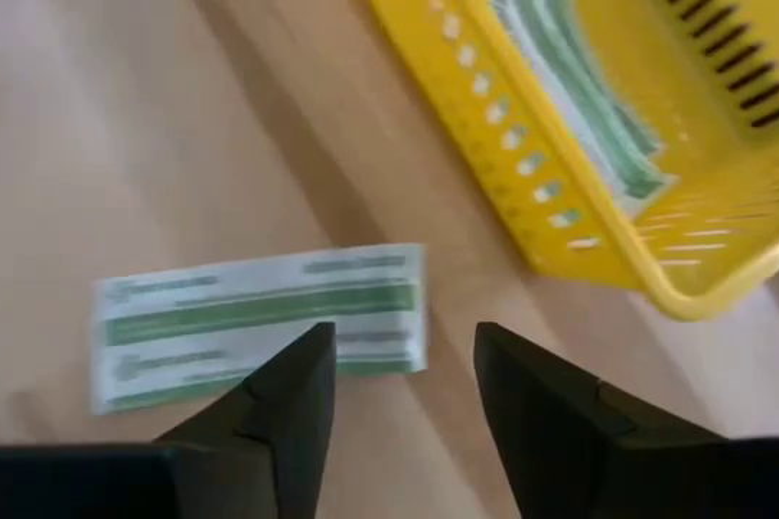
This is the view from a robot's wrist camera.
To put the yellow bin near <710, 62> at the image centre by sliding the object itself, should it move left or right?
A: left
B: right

A: left

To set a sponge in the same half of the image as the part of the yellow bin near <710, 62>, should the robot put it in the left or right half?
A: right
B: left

A: right

